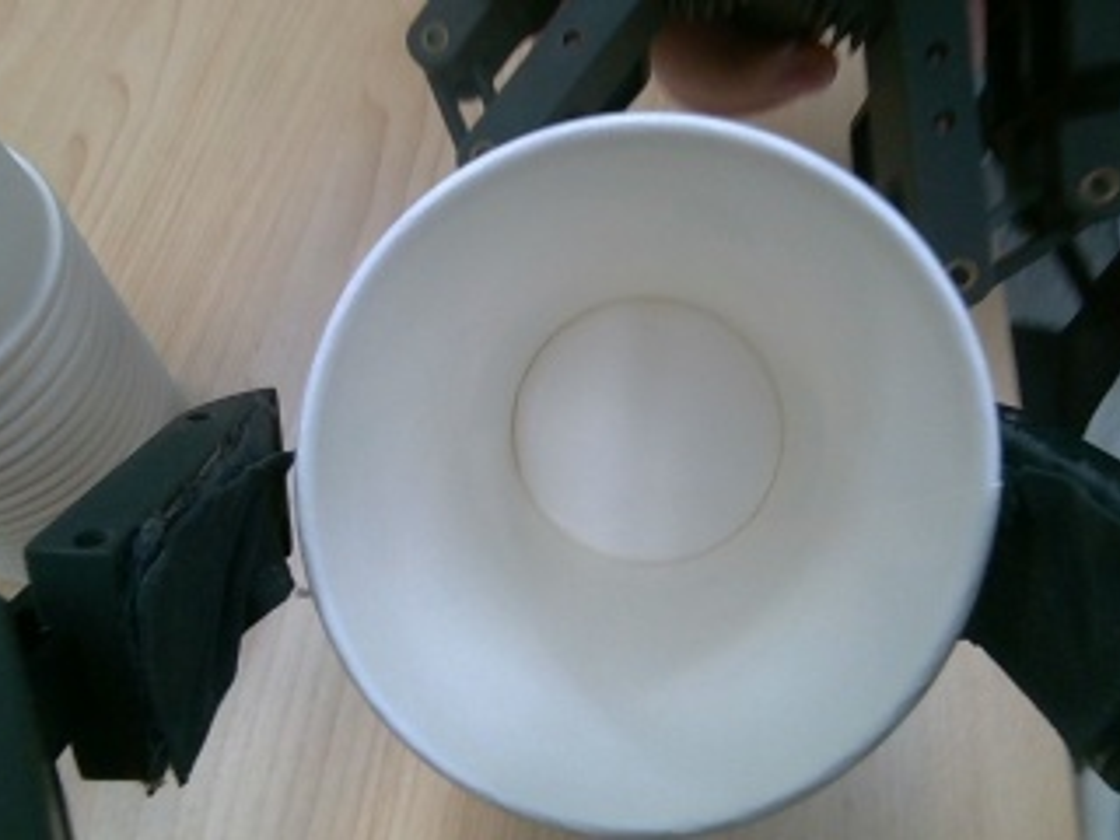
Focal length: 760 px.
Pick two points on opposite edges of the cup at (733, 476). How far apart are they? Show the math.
Real span ≈ 7.0 cm
Endpoints: (299, 476), (995, 476)
Span in the image = 995 - 299 = 696 px
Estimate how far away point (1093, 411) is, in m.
0.26
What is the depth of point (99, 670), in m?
0.07
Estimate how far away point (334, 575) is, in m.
0.08
